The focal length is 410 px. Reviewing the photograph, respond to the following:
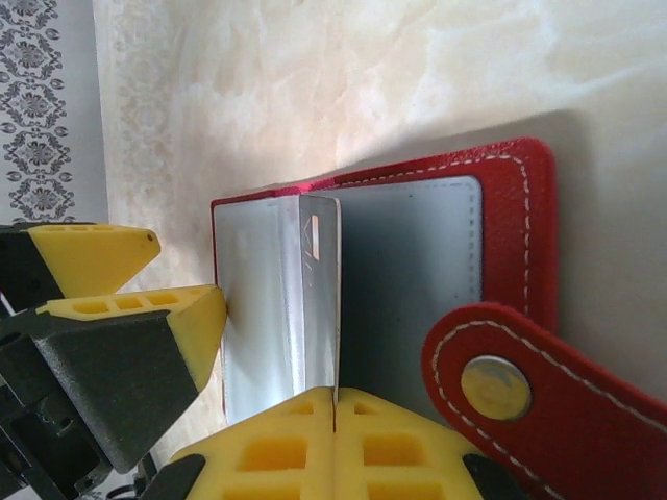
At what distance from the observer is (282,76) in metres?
0.139

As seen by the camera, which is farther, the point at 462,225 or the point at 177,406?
the point at 177,406

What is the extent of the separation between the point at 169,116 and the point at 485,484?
265 mm

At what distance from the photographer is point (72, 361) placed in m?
0.118

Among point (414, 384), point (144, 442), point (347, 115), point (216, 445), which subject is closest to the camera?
point (216, 445)

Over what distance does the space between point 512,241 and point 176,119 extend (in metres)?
0.231

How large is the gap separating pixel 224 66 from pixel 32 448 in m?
0.159

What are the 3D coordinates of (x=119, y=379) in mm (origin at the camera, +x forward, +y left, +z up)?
(129, 68, -40)

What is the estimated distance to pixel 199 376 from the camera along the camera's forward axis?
0.150 metres

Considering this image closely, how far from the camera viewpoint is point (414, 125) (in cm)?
9.4

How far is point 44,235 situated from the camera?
210 millimetres

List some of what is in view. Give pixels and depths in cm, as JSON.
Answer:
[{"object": "credit card", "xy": [318, 293], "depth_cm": 10.8}]

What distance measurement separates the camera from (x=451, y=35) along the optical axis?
8.3 centimetres

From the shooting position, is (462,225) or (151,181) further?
(151,181)

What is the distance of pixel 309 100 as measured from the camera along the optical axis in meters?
0.128

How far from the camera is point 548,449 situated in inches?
2.14

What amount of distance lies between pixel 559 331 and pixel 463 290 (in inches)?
0.69

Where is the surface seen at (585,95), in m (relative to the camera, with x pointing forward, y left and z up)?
(0.064, -0.040, 0.025)
